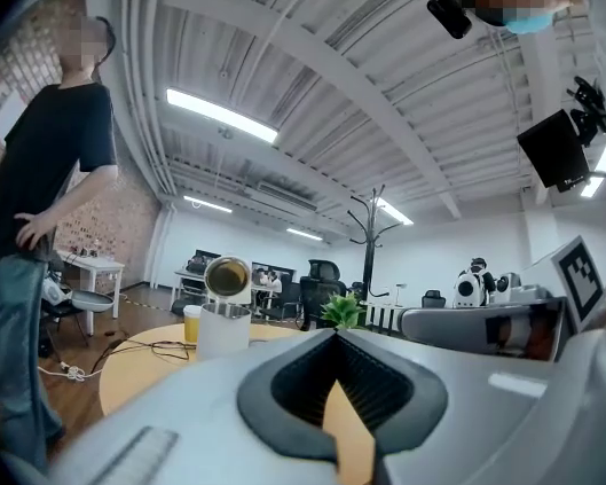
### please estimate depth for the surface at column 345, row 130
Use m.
Approximately 1.972 metres

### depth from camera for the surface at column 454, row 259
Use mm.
Approximately 2637 millimetres

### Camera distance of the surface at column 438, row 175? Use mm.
Approximately 2030 millimetres

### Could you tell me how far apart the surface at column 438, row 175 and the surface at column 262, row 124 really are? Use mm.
Approximately 2483 millimetres

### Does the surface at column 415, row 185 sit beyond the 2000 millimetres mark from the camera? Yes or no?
Yes

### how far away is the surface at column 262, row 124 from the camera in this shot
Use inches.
Approximately 58.1 inches

